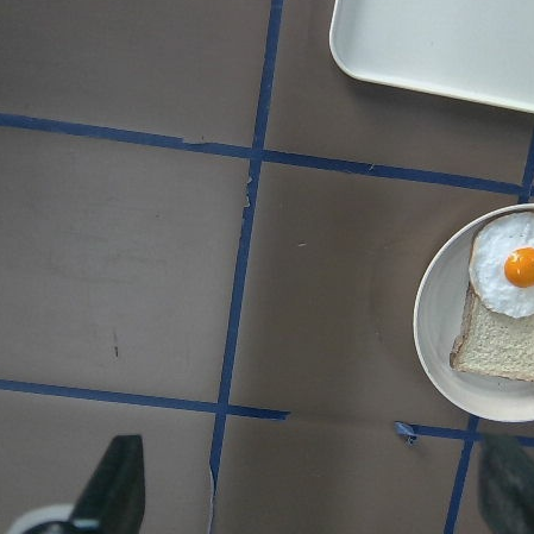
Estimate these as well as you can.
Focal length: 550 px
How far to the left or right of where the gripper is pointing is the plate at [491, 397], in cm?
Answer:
19.9 centimetres right
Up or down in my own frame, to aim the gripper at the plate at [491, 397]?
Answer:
down
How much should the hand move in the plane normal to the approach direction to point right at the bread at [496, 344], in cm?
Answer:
19.6 centimetres right, 6.2 centimetres down
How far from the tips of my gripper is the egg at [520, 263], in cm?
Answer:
approx. 36.9 centimetres
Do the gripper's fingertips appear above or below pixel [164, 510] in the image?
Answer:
above
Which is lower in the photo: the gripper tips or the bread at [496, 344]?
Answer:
the gripper tips
